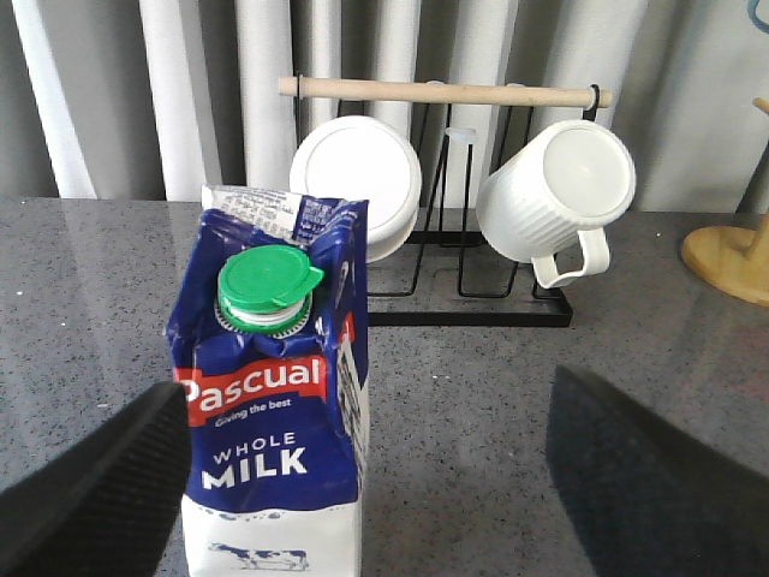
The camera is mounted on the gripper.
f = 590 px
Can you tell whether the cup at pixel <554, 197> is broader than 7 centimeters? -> yes
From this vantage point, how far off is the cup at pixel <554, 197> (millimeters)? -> 379
